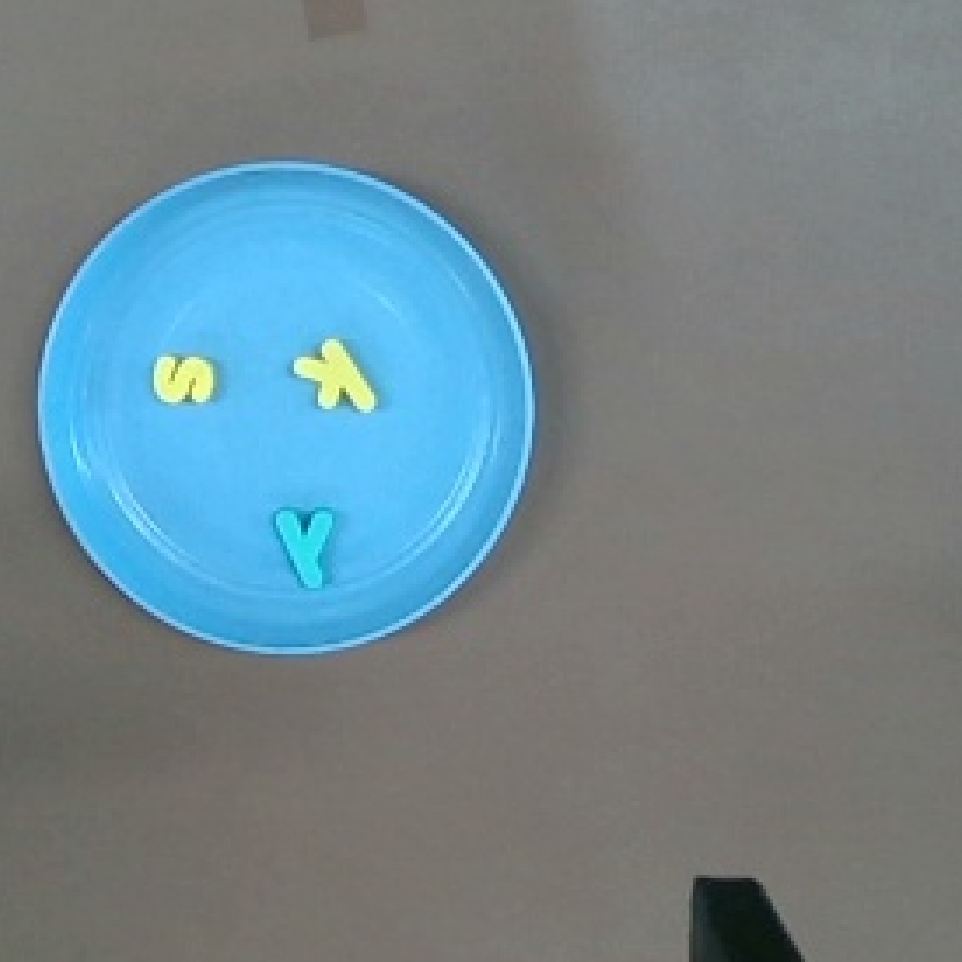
(1) Before the grasp: does the can near (496, 534) fit within a 100mm grip aperture? Reply YES or NO.
Solution: No can in view
(2) Looking at the blue plate near (110, 501), how wide is it? Answer in millimeters. Digits only.
Solution: 199
